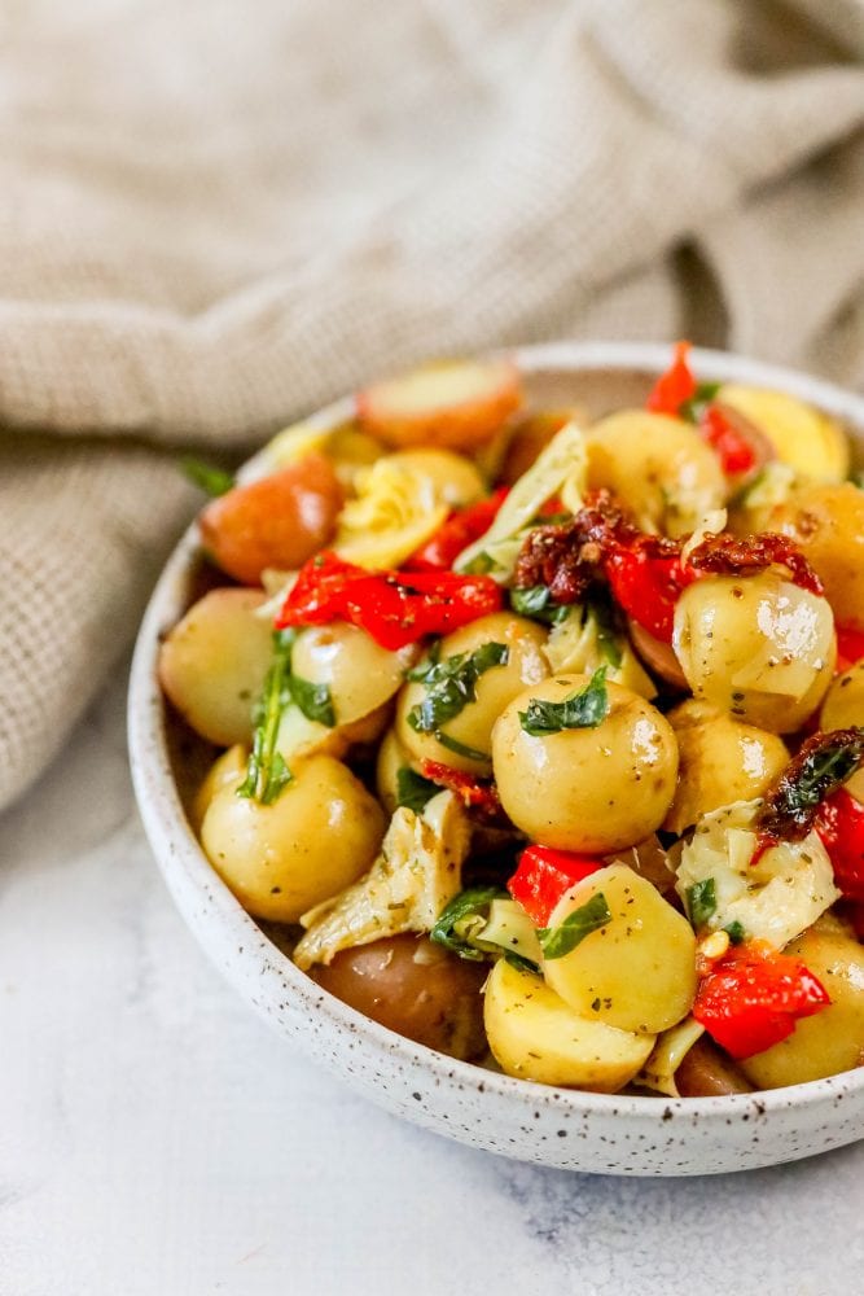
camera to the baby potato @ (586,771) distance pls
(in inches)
13.4 inches, roughly.
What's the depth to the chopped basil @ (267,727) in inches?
It's 15.0 inches away.
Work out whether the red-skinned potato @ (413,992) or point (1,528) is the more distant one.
Point (1,528).
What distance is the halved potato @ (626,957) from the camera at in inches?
That's 13.1 inches.
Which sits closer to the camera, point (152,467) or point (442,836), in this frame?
Point (442,836) is nearer.
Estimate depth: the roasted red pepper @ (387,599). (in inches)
It's roughly 14.9 inches from the lens.
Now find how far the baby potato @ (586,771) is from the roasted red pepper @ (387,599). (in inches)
approx 2.4 inches
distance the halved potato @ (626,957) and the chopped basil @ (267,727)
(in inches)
~3.6 inches
